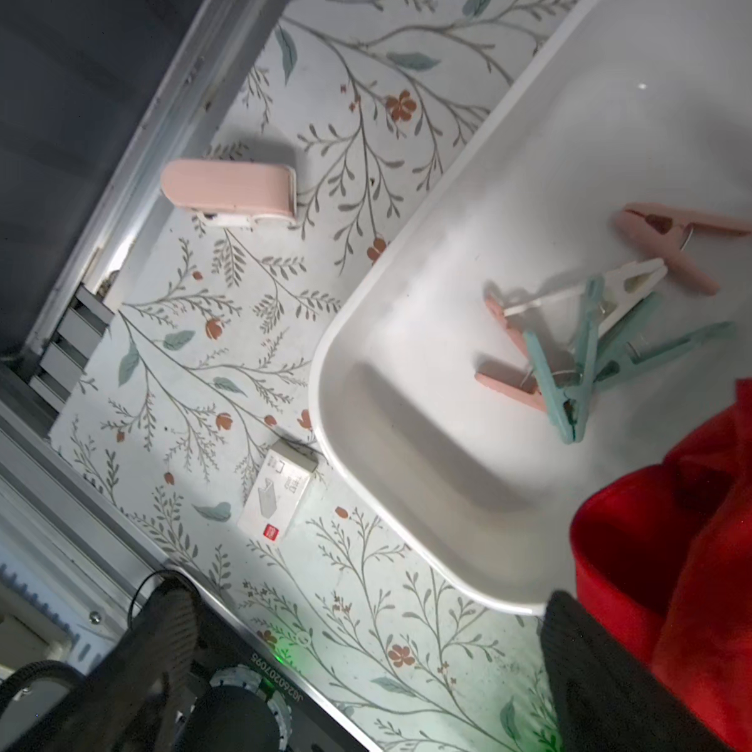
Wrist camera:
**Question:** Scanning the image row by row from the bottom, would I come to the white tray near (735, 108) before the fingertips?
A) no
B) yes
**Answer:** A

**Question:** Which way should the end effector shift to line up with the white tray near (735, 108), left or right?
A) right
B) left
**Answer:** A

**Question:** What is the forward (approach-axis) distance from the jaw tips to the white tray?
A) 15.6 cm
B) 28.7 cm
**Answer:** A

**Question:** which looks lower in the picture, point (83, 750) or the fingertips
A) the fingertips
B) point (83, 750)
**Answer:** B

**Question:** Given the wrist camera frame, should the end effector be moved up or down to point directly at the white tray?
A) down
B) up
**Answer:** B

